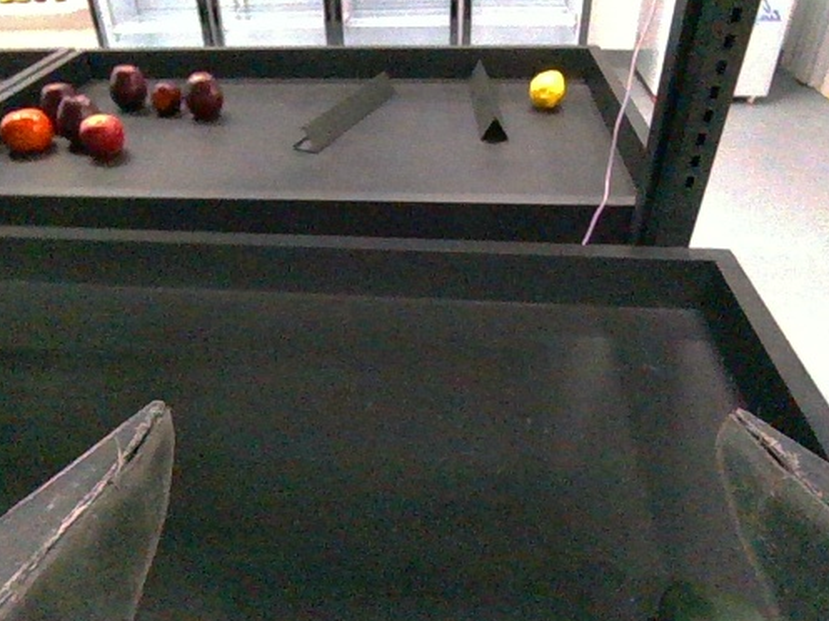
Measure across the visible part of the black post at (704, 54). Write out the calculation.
Physical size ≈ 7.1 cm
Edge pixels: (670, 44), (741, 65)
Size in the image = sqrt((741 - 670)^2 + (65 - 44)^2) = 74 px
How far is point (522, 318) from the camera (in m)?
0.761
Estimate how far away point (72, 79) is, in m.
1.489
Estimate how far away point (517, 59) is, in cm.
144.3
